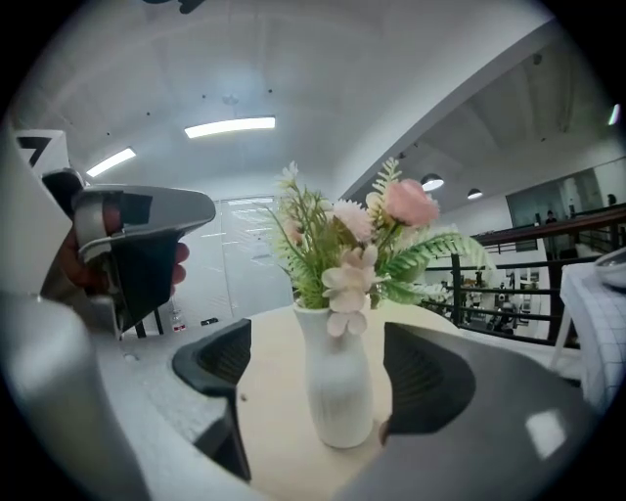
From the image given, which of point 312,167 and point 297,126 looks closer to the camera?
point 297,126

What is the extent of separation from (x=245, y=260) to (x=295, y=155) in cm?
245.8

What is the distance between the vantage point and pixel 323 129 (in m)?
2.489

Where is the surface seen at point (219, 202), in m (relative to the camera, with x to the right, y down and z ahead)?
(-1.793, -0.901, 2.446)

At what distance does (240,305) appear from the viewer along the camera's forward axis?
2.449 m

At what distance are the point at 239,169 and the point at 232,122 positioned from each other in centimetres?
130.0

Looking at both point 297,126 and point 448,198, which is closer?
point 297,126

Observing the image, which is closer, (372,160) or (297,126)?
(372,160)

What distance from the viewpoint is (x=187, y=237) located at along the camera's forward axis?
7.368 ft

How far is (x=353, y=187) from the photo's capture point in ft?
7.887

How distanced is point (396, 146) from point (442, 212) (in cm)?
605.5

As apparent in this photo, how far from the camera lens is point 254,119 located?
1.431 metres

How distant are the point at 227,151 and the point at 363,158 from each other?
260.8 cm

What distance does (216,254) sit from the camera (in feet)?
7.778

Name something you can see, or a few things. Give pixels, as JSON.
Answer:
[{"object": "white ribbed vase", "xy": [337, 382]}]

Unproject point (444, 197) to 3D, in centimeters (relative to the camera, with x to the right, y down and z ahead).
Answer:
(556.7, -224.2, 488.9)

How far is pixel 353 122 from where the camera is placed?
189.7 cm

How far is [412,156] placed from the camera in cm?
342.9
